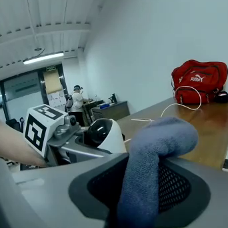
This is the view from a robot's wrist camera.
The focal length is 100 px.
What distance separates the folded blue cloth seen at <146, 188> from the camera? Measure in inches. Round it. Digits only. 3
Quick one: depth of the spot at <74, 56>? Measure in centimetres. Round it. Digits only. 357
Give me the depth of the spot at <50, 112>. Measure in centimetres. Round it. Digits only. 22
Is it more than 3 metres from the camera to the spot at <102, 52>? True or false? false
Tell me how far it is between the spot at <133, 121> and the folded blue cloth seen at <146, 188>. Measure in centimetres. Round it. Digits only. 49
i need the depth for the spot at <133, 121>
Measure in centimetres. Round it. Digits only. 56
